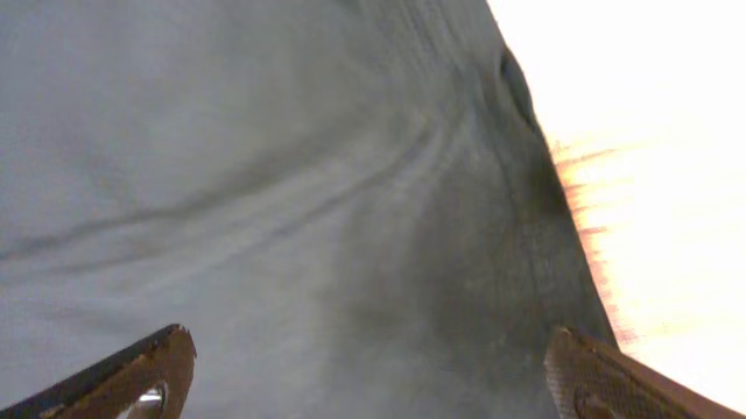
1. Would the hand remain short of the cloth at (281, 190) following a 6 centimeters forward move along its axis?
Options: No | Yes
Yes
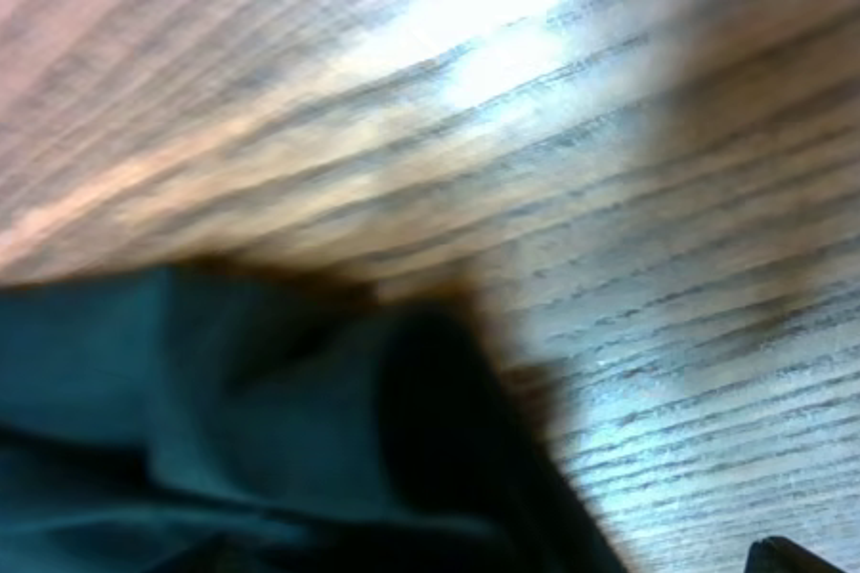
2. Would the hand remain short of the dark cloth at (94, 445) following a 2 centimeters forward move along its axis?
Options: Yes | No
Yes
